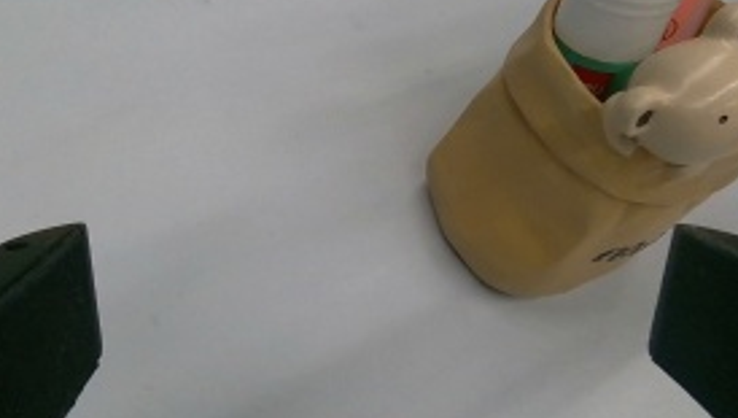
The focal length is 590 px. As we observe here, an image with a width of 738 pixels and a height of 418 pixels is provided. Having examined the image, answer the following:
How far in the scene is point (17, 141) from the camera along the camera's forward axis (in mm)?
186

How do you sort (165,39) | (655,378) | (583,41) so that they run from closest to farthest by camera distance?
(583,41) < (655,378) < (165,39)

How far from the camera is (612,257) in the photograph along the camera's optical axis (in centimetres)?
18.4

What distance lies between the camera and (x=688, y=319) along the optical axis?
0.079 meters

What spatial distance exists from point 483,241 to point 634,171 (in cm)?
5.3

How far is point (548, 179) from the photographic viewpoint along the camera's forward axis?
0.163 m

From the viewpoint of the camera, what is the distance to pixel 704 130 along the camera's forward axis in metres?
0.125

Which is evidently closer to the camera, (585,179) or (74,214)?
(585,179)

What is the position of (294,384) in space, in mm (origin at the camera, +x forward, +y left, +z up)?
(169, 22, -52)

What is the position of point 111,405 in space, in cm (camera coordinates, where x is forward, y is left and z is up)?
(15.3, 7.0, -5.4)

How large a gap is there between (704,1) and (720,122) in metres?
0.068

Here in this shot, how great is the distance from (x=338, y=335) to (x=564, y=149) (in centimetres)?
8.5

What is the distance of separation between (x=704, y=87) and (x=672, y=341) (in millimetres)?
64

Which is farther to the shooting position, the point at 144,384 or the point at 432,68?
the point at 432,68

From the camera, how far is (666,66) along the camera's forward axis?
12.7cm

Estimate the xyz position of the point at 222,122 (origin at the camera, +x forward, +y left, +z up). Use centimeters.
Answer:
(21.1, 5.3, 3.1)

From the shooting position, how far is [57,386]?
0.255ft

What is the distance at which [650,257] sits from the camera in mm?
228

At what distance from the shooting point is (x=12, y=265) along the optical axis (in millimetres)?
73

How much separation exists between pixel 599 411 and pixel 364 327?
0.081 m

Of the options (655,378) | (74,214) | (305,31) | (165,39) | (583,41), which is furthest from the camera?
(305,31)

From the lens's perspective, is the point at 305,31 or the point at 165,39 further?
the point at 305,31
